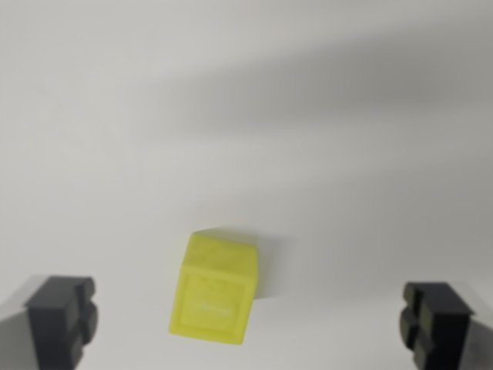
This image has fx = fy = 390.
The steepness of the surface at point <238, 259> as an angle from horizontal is 89 deg.
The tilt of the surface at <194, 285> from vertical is 77 deg.
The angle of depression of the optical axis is 73 deg.
